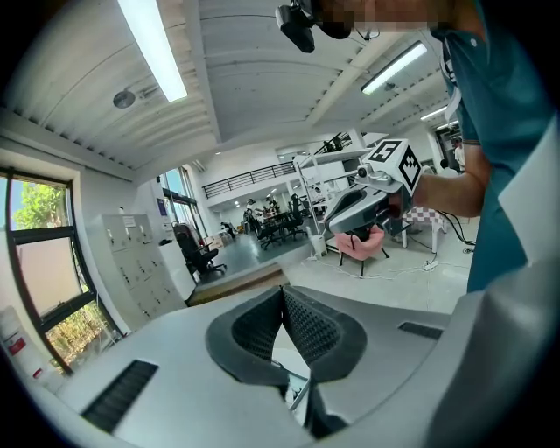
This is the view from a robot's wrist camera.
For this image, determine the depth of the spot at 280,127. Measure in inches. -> 110.7 in
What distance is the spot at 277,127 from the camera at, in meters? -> 2.795 m
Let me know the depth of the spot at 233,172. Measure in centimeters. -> 800.4 cm
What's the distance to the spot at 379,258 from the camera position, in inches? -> 82.3 in
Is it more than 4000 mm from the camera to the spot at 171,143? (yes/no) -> No
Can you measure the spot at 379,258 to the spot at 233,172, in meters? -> 8.601 m
